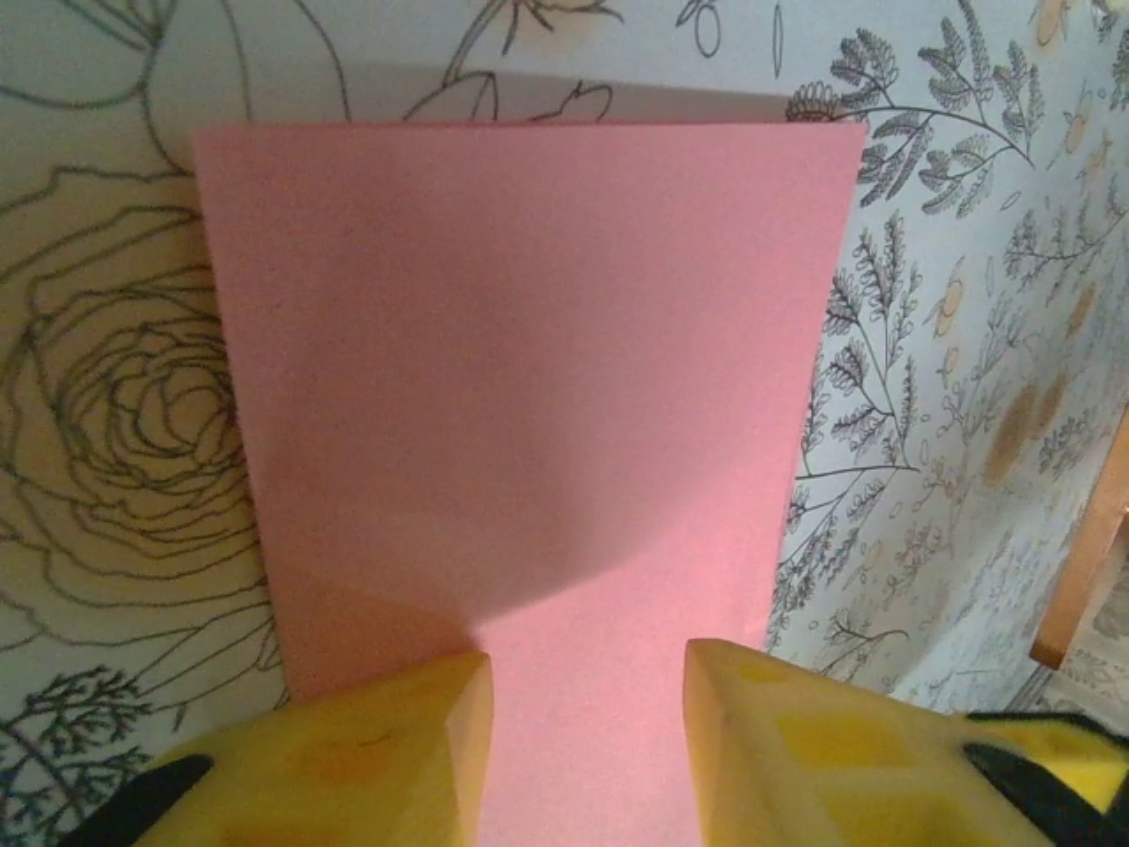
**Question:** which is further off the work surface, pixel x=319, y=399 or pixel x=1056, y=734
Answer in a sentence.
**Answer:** It's pixel x=1056, y=734.

